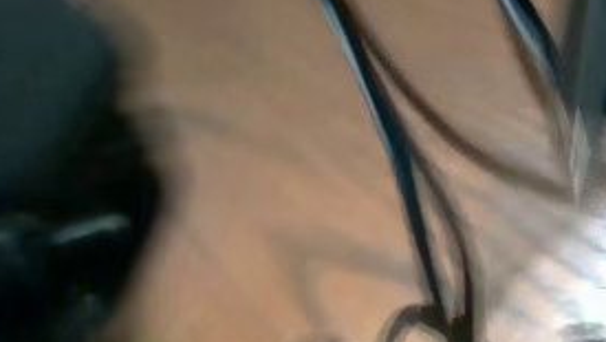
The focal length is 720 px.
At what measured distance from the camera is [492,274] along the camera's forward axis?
0.640ft

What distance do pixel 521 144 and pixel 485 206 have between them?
22mm

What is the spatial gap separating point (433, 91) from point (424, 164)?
2.2 centimetres

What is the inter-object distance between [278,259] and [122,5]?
144mm

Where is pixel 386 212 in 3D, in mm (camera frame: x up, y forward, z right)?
(-13, 226, 27)

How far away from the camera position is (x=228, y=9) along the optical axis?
0.28 meters

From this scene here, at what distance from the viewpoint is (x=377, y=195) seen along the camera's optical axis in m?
0.23

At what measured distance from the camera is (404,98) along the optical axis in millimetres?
211

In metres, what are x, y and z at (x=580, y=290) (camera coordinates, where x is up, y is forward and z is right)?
(-0.030, 0.173, 0.070)

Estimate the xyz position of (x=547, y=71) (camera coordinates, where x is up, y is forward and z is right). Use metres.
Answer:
(0.025, 0.169, 0.061)

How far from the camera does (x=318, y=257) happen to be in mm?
259

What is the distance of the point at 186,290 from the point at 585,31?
9.29 inches

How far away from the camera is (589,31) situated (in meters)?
0.16

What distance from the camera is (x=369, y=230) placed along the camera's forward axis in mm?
234

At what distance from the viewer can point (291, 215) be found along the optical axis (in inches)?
10.54

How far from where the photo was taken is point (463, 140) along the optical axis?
19.5 centimetres

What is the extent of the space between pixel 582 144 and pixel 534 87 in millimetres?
19

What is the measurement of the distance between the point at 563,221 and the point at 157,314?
0.25m
